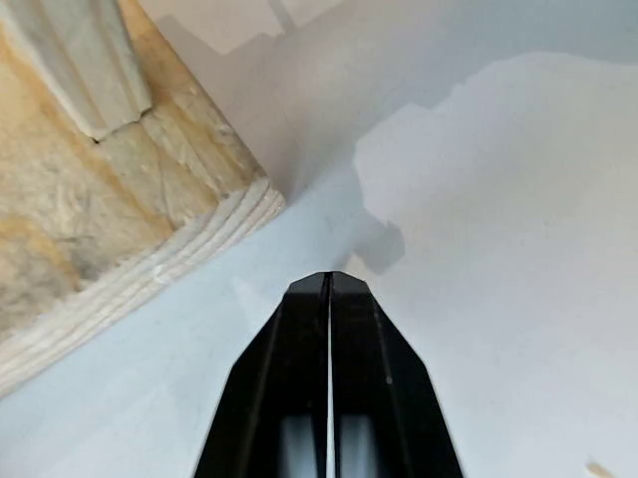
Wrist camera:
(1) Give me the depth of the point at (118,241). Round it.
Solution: 3 inches
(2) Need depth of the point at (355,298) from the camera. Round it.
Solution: 3 inches
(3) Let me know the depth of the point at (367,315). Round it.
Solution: 3 inches
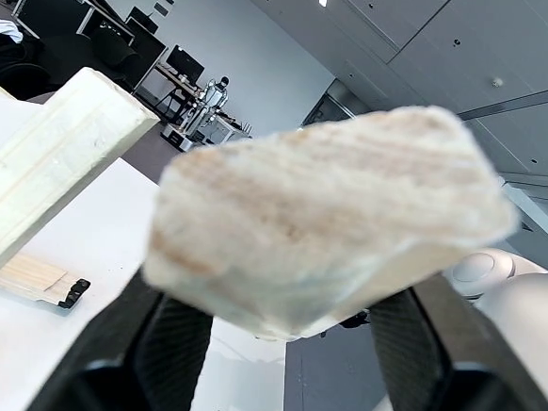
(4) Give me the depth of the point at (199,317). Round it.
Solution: 3 inches
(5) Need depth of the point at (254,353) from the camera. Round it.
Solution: 16 inches
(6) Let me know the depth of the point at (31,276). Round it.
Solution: 11 inches
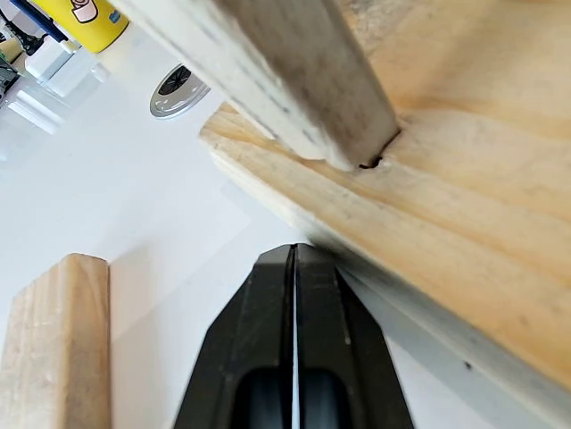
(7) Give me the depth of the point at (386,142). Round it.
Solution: 3 inches
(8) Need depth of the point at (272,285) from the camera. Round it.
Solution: 3 inches
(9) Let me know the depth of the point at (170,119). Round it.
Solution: 7 inches
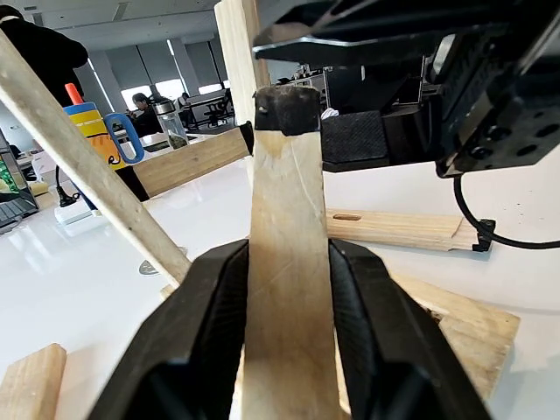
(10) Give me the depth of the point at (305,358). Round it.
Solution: 3 inches
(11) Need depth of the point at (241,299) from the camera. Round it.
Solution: 3 inches
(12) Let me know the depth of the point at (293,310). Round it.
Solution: 3 inches
